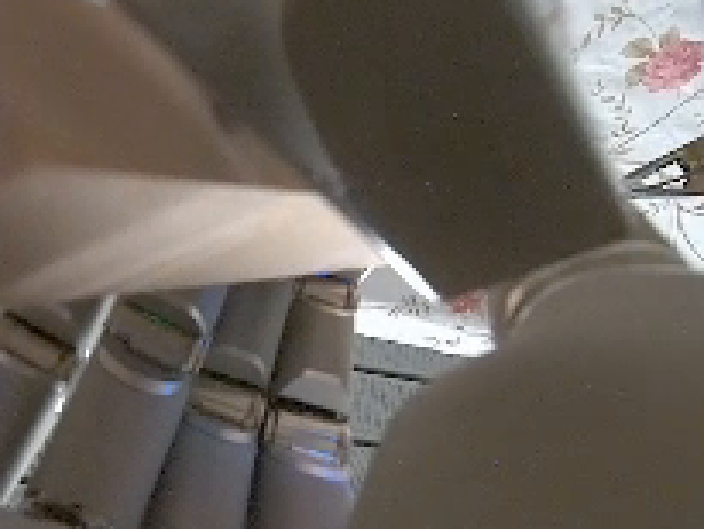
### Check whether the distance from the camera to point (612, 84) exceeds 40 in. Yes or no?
No

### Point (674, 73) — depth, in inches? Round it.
About 30 in from the camera.

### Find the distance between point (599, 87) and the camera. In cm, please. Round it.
Somewhere near 75 cm.

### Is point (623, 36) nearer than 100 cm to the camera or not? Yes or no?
Yes

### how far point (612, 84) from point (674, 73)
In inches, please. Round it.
Around 2 in, point to point.

